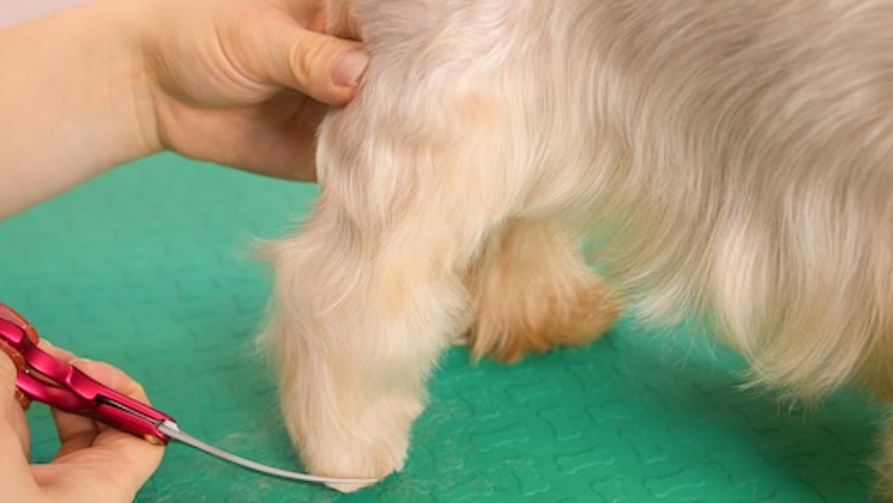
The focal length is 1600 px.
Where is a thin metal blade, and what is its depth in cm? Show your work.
Position in the image: (252, 464)
Endpoints: (158, 428), (375, 483)
Size in the image = √((375 - 158)² + (483 - 428)²) = 224 px
Real size ≈ 7.5 cm
Distance from the camera = focal length × real size / size in the image = 1600 × 7.5 / 224 = 53.6 cm
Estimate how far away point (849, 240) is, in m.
0.52
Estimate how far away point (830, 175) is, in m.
0.52
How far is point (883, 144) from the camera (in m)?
0.50
